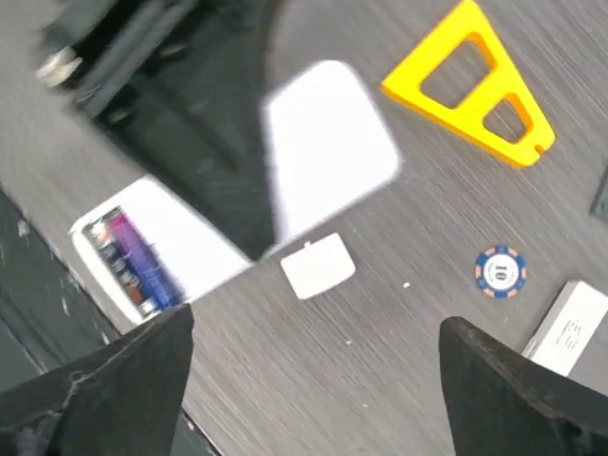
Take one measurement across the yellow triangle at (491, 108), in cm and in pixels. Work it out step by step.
True size ≈ 12.6 cm
Endpoints: (422, 39), (540, 157)
Apparent size = sqrt((540 - 422)^2 + (157 - 39)^2) = 167 px
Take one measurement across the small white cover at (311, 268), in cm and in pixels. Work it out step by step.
True size ≈ 5.0 cm
Endpoints: (288, 280), (348, 251)
Apparent size = sqrt((348 - 288)^2 + (280 - 251)^2) = 67 px
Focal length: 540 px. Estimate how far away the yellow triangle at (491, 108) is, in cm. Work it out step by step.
Distance from the camera = focal length * true size / apparent size = 540 * 12.6 / 167 = 40.7 cm
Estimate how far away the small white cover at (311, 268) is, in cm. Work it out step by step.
Distance from the camera = focal length * true size / apparent size = 540 * 5.0 / 67 = 40.3 cm
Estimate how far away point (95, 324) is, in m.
0.402
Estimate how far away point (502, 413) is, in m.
0.094
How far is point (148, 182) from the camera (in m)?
0.213
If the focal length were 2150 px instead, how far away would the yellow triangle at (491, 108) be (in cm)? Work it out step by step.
Distance from the camera = focal length * true size / apparent size = 2150 * 12.6 / 167 = 162.2 cm
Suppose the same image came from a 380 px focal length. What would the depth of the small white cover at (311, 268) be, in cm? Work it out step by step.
Distance from the camera = focal length * true size / apparent size = 380 * 5.0 / 67 = 28.4 cm
